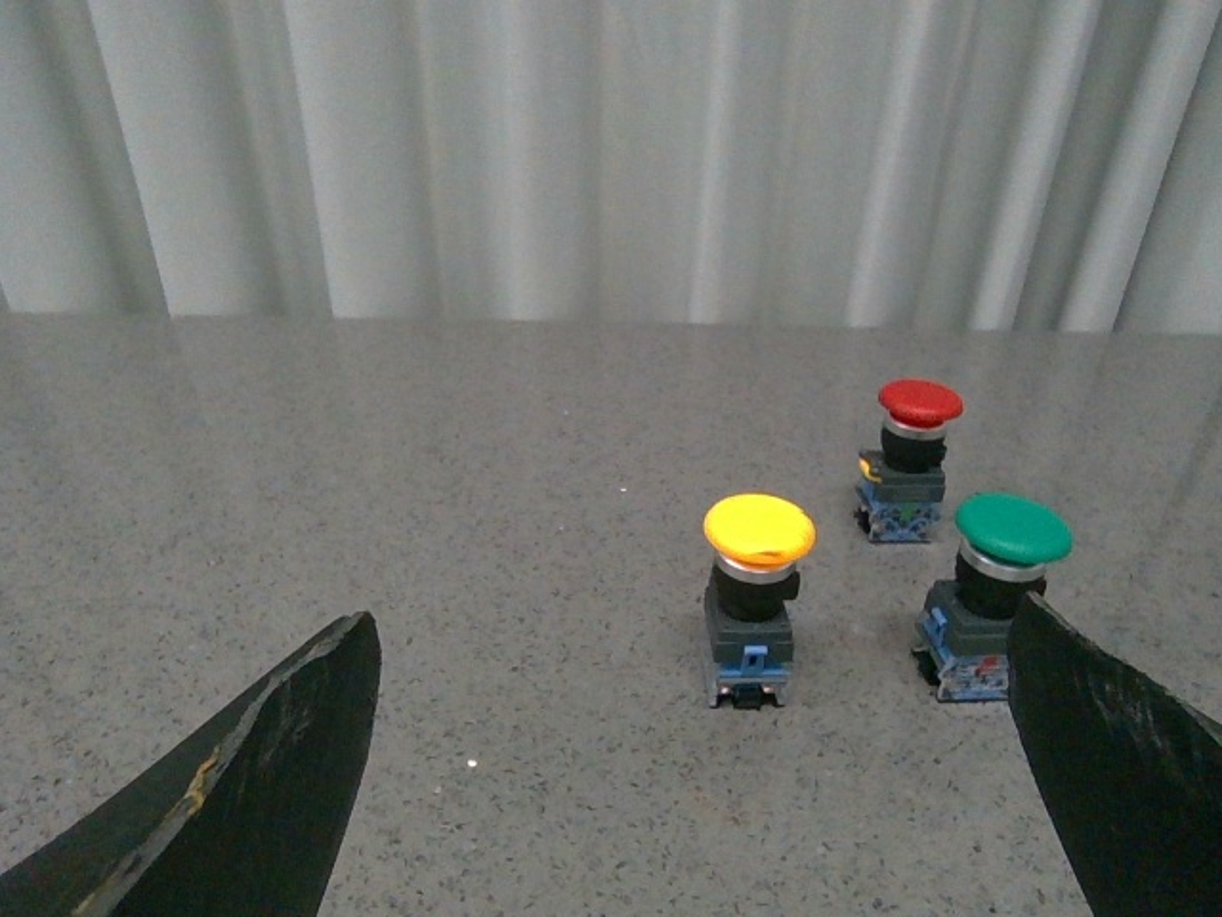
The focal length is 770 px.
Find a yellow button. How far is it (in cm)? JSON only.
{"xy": [757, 530], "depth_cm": 26.6}
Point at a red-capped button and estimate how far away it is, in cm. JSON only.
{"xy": [919, 402], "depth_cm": 35.7}
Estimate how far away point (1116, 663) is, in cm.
8.5
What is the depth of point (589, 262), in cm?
67.7
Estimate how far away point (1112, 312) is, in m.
0.666
